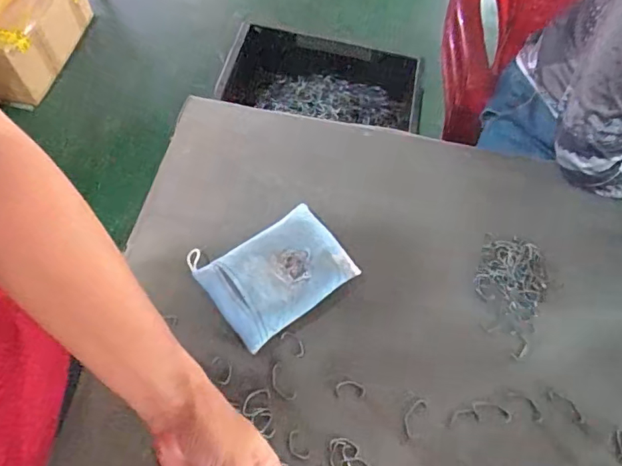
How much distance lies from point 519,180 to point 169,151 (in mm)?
500

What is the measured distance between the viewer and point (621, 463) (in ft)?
1.790

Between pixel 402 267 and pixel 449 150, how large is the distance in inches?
8.59

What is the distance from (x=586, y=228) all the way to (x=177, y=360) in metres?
0.603

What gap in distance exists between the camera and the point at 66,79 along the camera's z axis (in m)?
1.806

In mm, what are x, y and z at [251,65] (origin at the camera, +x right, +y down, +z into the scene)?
(-120, -340, 1030)

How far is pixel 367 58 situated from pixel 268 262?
20.71 inches

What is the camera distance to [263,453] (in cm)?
34.7

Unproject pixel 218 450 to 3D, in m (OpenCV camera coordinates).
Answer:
(-0.059, 0.140, 0.328)

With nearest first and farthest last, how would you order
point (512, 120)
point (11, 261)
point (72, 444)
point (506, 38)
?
point (11, 261)
point (72, 444)
point (512, 120)
point (506, 38)

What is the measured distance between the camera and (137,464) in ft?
1.706

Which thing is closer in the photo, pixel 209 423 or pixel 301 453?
pixel 209 423

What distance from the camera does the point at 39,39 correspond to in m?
1.524

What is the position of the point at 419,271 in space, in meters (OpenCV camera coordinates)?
(0.140, 0.050, 0.645)

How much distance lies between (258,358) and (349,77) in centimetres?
61.8

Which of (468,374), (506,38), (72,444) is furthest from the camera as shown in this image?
(506,38)

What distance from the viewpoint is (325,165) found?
0.727 meters

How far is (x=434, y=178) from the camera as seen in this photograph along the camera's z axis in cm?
72.2

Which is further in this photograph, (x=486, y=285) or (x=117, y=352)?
(x=486, y=285)

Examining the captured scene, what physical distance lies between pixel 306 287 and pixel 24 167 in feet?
1.131

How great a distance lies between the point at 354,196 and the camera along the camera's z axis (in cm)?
70.5

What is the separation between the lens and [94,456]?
524mm
